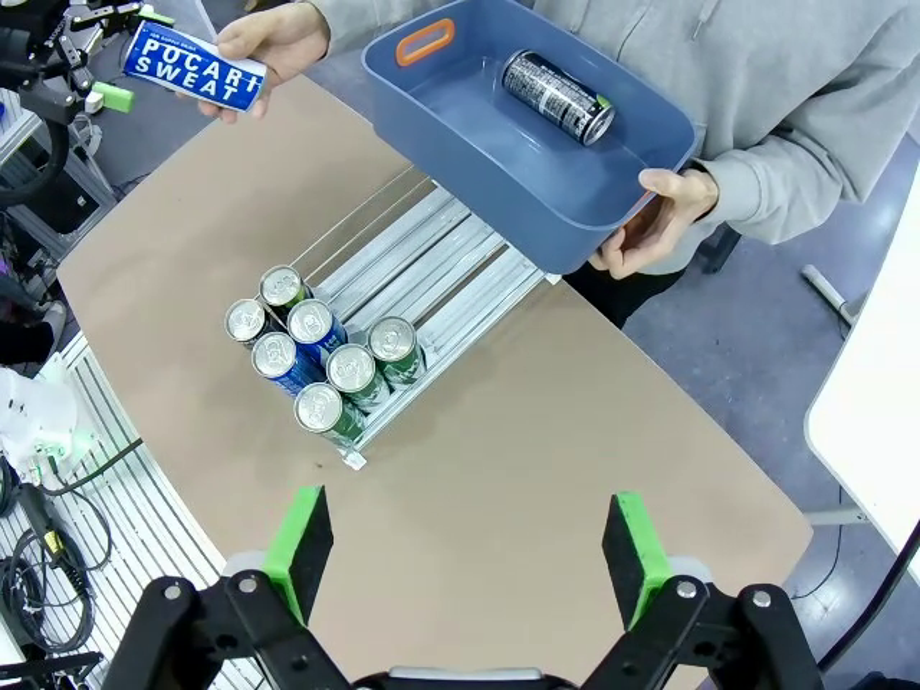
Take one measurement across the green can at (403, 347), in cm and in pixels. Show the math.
True size ~ 4.5 cm
Edges: (379, 360), (417, 341)
Size in the image = sqrt((417 - 379)**2 + (360 - 341)**2) = 42 px
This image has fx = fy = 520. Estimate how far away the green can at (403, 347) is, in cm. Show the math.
Depth = focal length * true size / size in the image = 520 * 4.5 / 42 = 55.7 cm
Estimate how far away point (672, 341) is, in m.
1.611
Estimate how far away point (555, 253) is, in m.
0.432
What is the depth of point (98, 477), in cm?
76.2
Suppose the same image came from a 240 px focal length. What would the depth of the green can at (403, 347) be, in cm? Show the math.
Depth = focal length * true size / size in the image = 240 * 4.5 / 42 = 25.7 cm
